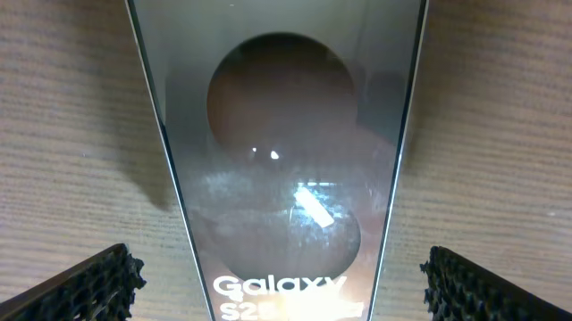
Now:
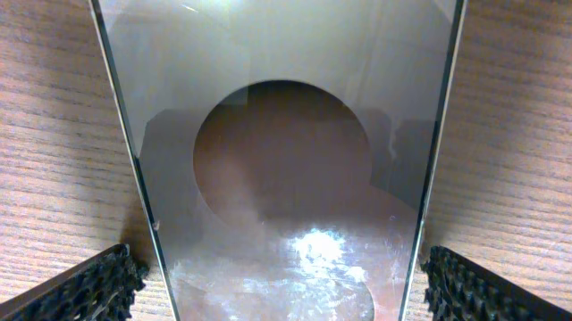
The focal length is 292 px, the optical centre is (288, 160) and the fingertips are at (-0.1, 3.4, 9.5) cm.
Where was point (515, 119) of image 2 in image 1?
[479, 69]
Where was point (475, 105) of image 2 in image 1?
[444, 57]
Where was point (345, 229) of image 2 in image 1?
[335, 165]
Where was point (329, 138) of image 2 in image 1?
[320, 87]
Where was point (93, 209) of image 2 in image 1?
[118, 155]
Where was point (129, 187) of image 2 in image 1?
[150, 135]
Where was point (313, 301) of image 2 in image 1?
[309, 229]
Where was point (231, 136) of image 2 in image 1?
[238, 87]
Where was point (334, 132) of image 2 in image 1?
[325, 80]
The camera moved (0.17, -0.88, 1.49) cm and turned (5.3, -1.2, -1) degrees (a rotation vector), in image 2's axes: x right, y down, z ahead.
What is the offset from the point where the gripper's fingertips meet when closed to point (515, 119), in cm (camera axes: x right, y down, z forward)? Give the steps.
In image 1: (479, 69)
Lens distortion: small
With the camera's turn undone = (479, 69) rotated by (-5.3, 1.2, 1) degrees = (485, 100)
Disparity in x = 485 - 515 = -30 px
Pixels from centre = 485 - 288 = 197 px
Depth = (focal length * move right - pixels from centre * move ahead) / disparity = (292 * 0.17 - 197 * 1.49) / (-30) = (49.64 - 293.53) / (-30) = -243.89 / (-30) = 8.1 cm
Right of the camera = (x - centre x) * depth / focal length = (515 - 288) * 8.1 / 292 = 6.3 cm
Down from the camera = (y - centre y) * depth / focal length = (119 - 160) * 8.1 / 292 = -1.1 cm
From the fingertips = (right, down, depth) - fingertips = (6.3, -1.1, 8.1) - (-0.1, 3.4, 9.5) = (6.4, -4.5, -1.4) cm
Would the fingertips close on that exact spot? no
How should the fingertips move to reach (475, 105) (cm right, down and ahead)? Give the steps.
In image 1: (444, 57)
Lens distortion: small
With the camera's turn undone = (444, 57) rotated by (-5.3, 1.2, 1) degrees = (449, 88)
Disparity in x = 449 - 475 = -26 px
Pixels from centre = 449 - 288 = 161 px
Depth = (focal length * move right - pixels from centre * move ahead) / disparity = (292 * 0.17 - 161 * 1.49) / (-26) = (49.64 - 239.89) / (-26) = -190.25 / (-26) = 7.3 cm
Right of the camera = (x - centre x) * depth / focal length = (475 - 288) * 7.3 / 292 = 4.7 cm
Down from the camera = (y - centre y) * depth / focal length = (105 - 160) * 7.3 / 292 = -1.4 cm
From the fingertips = (right, down, depth) - fingertips = (4.7, -1.4, 7.3) - (-0.1, 3.4, 9.5) = (4.8, -4.8, -2.2) cm
Would the fingertips close on that exact spot? no
